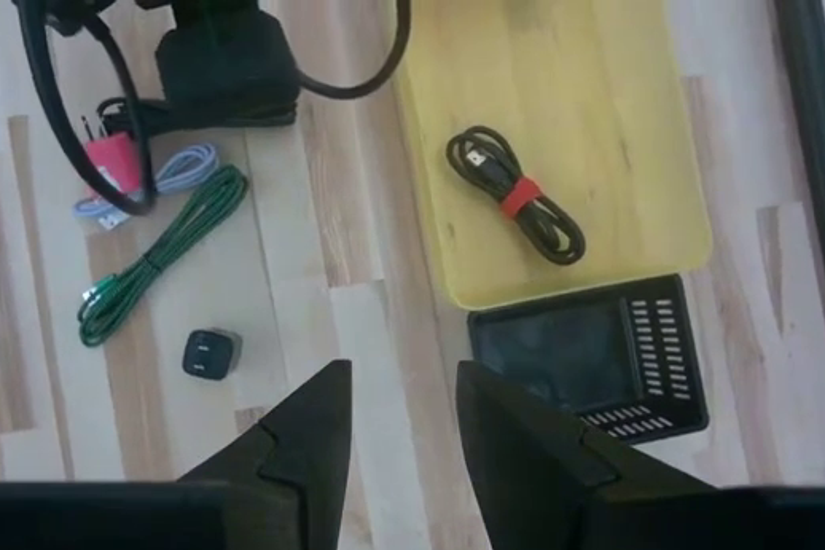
Which way do you shift the gripper sideways to narrow the gap between it and the yellow bin seen at (551, 70)?
right
Is the tiny black cube seen at (207, 361) to the right of the robot's fingers? True or false?
false
Toward the yellow bin seen at (551, 70) in the image: is the tiny black cube seen at (207, 361) moved up or down?
up
Is the gripper's fingertip position short of the yellow bin seen at (551, 70) after moving 30 cm forward? True or false?
true
